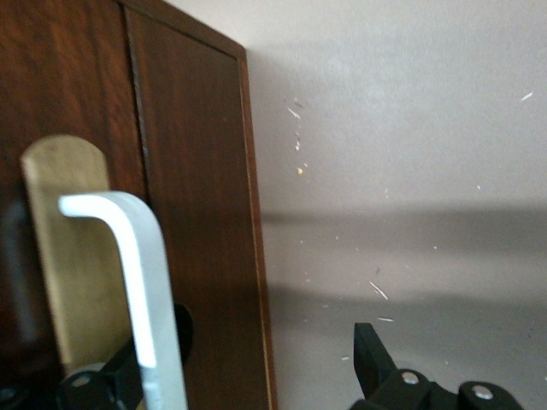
Tell me how the hand must move, in its own frame, to be at the pale wooden backing plate located at (73,256). Round it.
=> 6cm to the left, 5cm up, 5cm back
What's the lateral misalignment of the drawer located at (184,213) relative to the jaws? Round it.
=> 4cm to the left
Does the end effector need a leftward or rightward shift to align with the white metal loop handle located at (137,282)?
=> left
From the wrist camera's point of view, how high or low is the drawer located at (184,213) relative to the gripper's aim? Round it.
=> 6cm up
